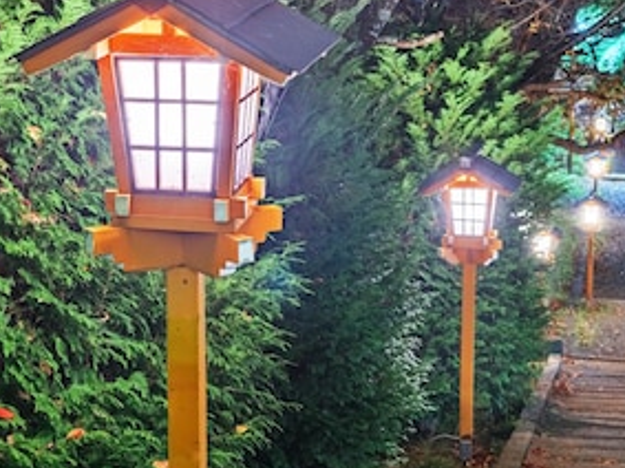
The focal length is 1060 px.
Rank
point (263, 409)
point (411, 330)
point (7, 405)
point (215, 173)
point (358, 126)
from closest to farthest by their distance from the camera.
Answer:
1. point (215, 173)
2. point (7, 405)
3. point (263, 409)
4. point (358, 126)
5. point (411, 330)

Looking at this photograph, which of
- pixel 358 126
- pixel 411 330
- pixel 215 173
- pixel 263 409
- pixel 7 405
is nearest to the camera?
pixel 215 173

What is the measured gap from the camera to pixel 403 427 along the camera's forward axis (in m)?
9.71

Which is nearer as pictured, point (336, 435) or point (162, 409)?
point (162, 409)

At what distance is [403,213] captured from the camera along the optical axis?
9633 mm

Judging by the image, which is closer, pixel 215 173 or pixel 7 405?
pixel 215 173

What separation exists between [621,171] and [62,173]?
174 feet

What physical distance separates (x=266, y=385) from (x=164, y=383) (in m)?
1.56

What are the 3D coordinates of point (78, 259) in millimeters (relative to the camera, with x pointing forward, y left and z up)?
(5233, 1133, -124)

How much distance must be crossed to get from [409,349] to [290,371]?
3.19m

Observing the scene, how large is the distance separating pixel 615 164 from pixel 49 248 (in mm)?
53612

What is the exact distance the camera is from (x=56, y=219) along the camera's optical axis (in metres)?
5.22

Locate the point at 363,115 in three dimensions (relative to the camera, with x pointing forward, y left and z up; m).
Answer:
(8.78, -0.42, 0.98)

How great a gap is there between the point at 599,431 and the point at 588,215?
53.7 feet

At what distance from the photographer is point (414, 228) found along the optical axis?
1136 centimetres

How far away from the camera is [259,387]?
7051mm

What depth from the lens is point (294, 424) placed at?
7549 mm

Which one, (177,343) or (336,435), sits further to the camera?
(336,435)

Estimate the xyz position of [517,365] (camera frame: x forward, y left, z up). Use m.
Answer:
(13.41, -2.62, -1.68)

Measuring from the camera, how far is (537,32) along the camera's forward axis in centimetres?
1660

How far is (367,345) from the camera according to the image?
790 cm

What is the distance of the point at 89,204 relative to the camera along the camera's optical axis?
531 cm

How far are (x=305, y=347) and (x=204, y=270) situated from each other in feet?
12.3
